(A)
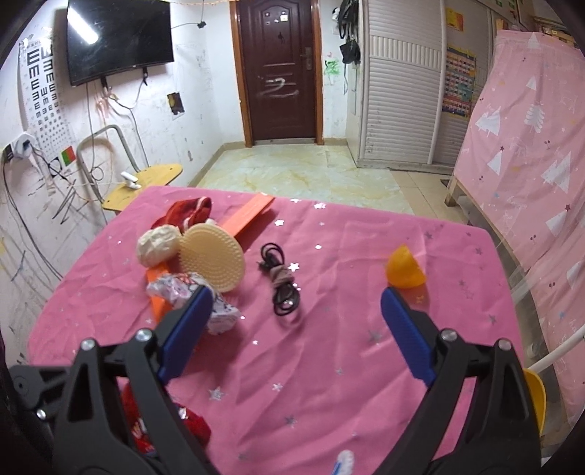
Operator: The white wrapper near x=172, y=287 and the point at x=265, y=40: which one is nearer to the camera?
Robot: white wrapper near x=172, y=287
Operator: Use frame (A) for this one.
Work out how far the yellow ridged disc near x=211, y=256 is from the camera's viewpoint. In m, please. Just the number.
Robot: 0.190
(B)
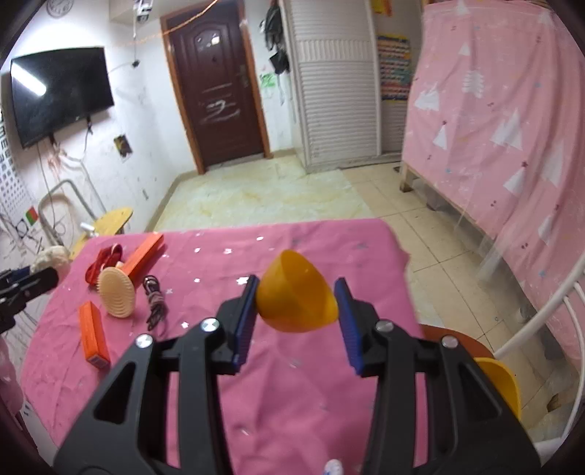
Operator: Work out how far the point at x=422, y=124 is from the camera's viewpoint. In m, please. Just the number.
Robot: 1.159
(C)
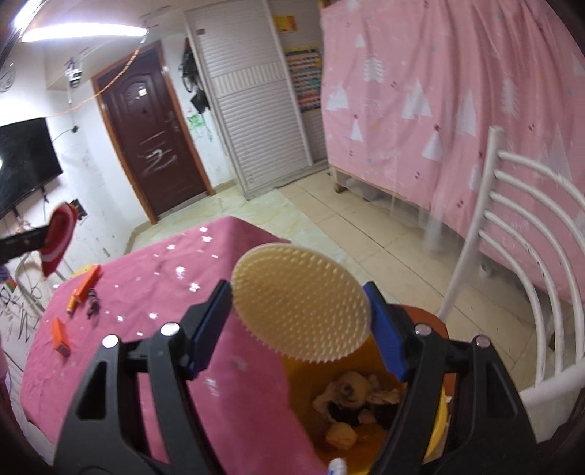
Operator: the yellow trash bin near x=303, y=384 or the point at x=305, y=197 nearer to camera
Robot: yellow trash bin near x=303, y=384
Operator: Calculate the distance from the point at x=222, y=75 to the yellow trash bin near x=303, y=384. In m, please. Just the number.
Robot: 2.028
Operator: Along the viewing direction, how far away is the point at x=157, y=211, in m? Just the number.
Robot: 2.333
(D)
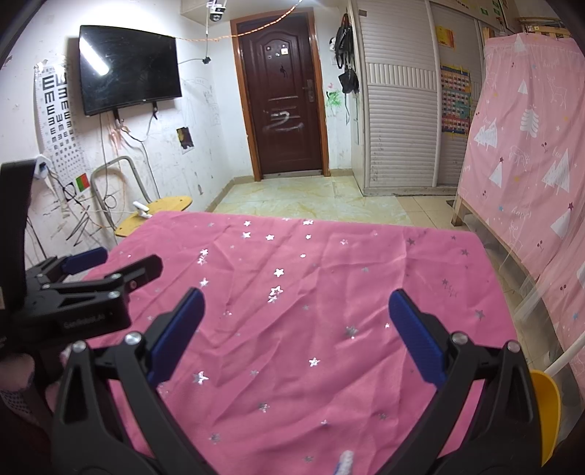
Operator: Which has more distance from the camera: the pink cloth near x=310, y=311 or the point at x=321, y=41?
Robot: point at x=321, y=41
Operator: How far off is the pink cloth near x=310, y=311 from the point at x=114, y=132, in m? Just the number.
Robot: 1.329
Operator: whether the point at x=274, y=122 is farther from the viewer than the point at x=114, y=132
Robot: Yes.
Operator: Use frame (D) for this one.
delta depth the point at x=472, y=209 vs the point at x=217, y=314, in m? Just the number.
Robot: 0.986
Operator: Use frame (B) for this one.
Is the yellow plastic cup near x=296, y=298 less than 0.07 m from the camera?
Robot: No.
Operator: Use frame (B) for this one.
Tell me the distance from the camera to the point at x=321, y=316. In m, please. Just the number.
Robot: 0.092
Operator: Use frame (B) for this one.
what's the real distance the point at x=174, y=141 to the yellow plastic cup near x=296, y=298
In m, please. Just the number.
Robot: 2.633
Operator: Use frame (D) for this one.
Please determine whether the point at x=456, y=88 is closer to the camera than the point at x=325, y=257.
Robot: No.
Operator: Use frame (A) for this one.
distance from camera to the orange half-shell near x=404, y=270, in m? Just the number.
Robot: 0.174
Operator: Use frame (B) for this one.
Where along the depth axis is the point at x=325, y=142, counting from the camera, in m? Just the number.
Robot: 1.856
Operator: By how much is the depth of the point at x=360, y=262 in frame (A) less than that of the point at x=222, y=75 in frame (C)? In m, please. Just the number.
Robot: 1.256
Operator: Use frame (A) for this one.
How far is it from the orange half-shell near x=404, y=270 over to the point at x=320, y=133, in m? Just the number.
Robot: 2.412
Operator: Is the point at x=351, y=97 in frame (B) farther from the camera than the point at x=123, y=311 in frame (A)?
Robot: Yes.
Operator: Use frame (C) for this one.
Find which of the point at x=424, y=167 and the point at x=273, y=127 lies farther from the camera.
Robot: point at x=273, y=127
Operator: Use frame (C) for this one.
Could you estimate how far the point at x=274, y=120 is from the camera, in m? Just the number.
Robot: 1.850
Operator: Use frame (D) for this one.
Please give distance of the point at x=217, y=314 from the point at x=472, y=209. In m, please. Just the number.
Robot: 1.616
